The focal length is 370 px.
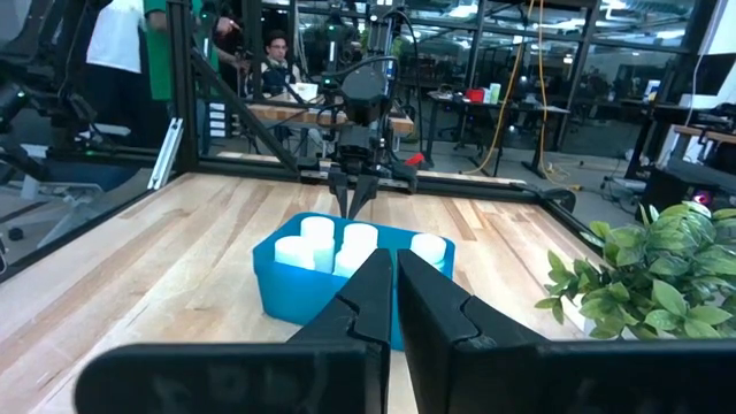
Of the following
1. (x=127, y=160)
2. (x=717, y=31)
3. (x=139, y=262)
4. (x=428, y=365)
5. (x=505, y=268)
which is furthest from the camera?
(x=717, y=31)

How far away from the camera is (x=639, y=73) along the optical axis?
12.728 ft

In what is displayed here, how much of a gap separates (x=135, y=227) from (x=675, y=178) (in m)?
3.212

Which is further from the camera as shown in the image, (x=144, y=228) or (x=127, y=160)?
(x=127, y=160)

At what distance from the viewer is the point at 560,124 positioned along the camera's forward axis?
4118 mm

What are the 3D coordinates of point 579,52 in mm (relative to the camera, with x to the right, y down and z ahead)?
(2286, -1620, 3968)

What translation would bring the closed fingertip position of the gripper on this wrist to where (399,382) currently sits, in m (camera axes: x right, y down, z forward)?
(0.017, 0.126, 0.191)

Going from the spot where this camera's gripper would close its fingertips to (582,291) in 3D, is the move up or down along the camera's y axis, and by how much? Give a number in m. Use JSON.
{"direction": "down", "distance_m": 0.059}

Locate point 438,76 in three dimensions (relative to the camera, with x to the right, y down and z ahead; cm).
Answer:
(79.5, -138.2, 406.0)

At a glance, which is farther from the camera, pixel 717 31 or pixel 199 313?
pixel 717 31

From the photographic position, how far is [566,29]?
392.8 centimetres

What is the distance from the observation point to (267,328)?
13.73 inches

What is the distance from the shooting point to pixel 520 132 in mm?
4049

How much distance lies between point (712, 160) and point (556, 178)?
3.803 ft

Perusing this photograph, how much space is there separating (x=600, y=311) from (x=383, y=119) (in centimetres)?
39.6

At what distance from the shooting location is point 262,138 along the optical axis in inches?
29.10

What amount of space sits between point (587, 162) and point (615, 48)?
123.7 centimetres

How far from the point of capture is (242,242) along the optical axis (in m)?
0.506

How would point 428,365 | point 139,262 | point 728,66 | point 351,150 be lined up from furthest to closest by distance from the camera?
point 728,66
point 351,150
point 139,262
point 428,365

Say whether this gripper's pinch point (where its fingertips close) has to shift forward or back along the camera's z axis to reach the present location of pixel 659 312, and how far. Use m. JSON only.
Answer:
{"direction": "forward", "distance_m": 0.162}

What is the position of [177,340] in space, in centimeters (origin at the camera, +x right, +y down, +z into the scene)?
(-16.3, 11.9, 32.3)

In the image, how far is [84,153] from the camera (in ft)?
2.494

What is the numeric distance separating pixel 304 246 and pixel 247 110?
1.526ft

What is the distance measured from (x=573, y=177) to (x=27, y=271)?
424.0cm

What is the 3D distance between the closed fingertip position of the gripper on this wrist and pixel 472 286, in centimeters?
36.9

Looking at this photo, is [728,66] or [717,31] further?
[717,31]

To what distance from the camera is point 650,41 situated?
3.833m
